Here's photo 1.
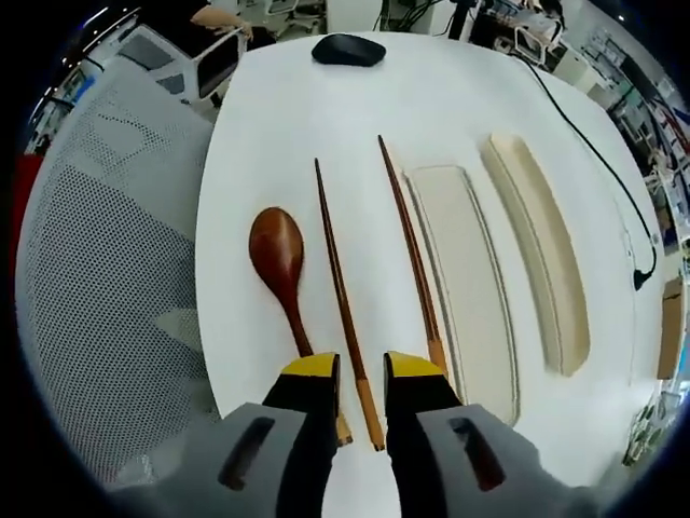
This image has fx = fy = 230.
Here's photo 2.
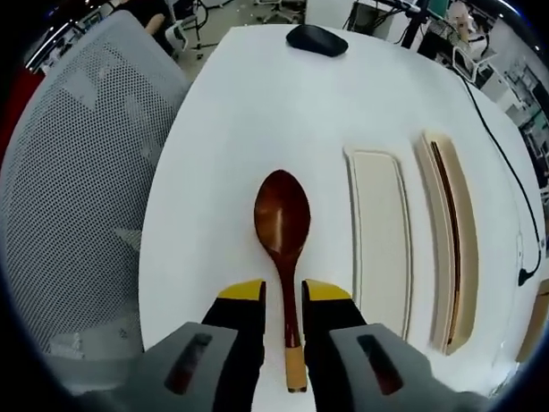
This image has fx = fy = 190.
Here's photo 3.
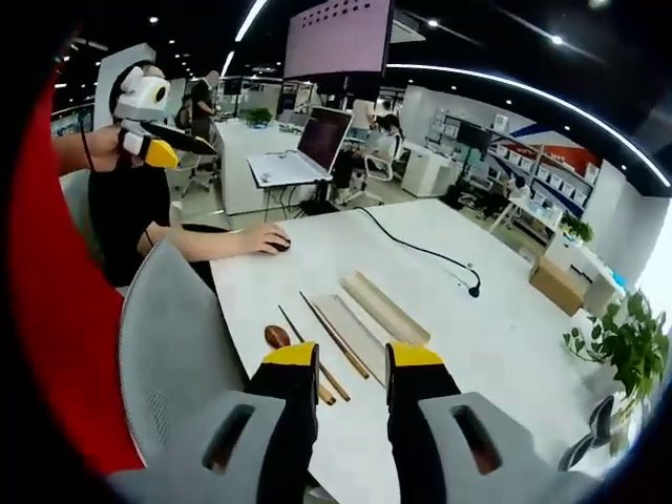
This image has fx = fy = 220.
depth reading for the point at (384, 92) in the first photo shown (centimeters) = 20.6
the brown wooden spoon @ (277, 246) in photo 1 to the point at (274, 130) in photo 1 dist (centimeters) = 12.7
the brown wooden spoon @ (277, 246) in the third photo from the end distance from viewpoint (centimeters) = 14.8
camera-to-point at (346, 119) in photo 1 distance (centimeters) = 19.3
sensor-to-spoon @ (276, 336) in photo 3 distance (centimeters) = 35.8
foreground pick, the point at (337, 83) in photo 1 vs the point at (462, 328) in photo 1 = point at (462, 328) in photo 1
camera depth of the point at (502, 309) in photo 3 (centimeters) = 53.3
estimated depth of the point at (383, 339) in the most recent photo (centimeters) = 40.9
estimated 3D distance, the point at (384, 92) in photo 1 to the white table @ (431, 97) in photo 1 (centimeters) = 5.5
